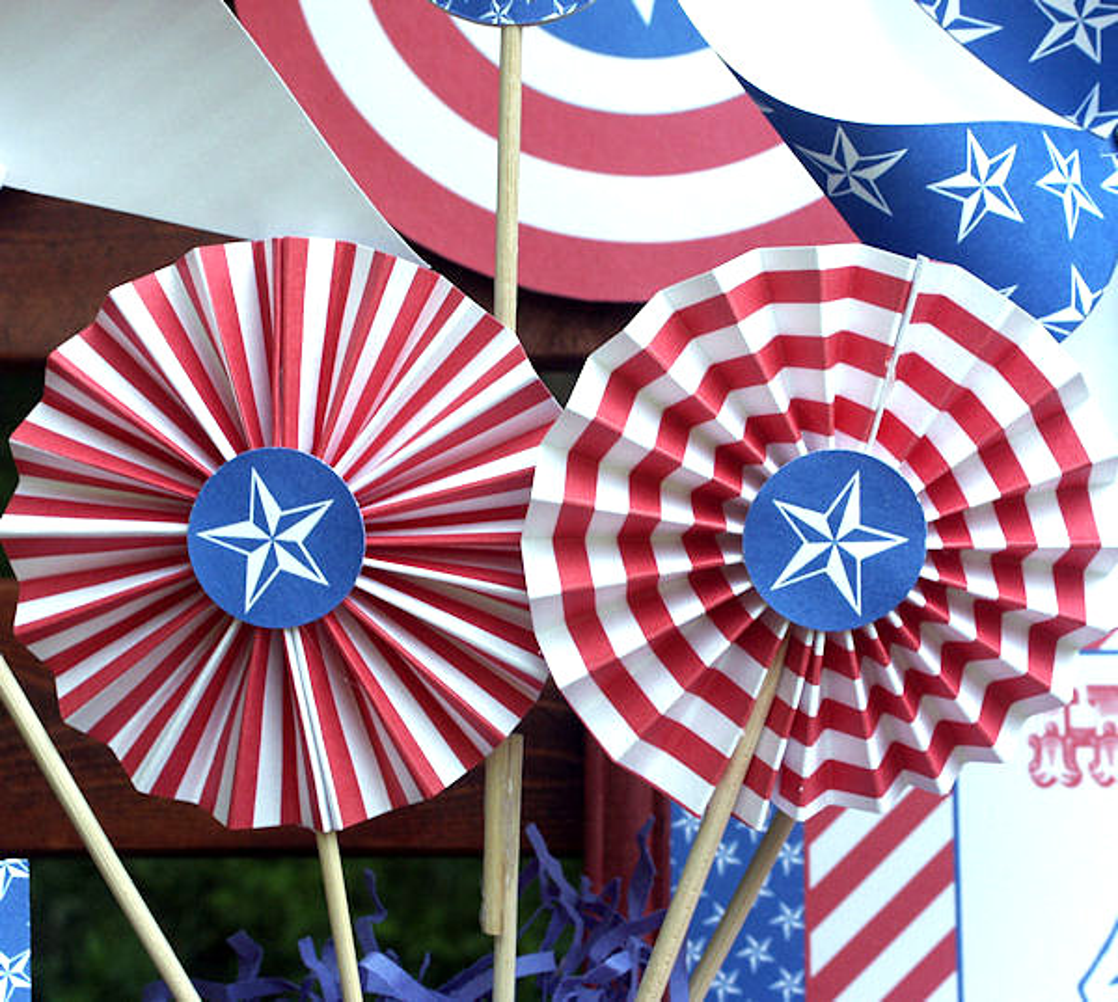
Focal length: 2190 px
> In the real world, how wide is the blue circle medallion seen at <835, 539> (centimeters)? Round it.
Just about 5 cm.
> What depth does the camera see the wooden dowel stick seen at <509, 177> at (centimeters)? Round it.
The depth is 62 cm.
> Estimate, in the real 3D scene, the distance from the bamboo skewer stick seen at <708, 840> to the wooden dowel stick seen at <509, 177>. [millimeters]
About 195 mm apart.
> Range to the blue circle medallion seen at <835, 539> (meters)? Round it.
Close to 0.59 m.
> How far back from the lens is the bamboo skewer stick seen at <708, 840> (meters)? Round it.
Roughly 0.60 m from the viewpoint.
